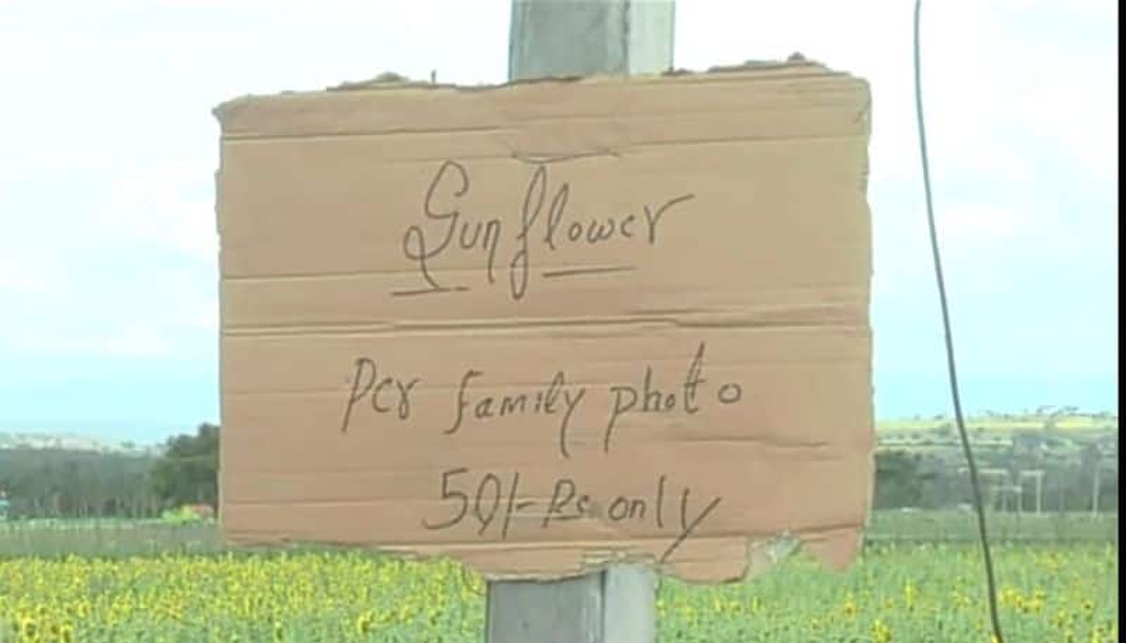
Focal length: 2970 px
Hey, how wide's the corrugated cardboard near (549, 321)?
About 0.50 metres

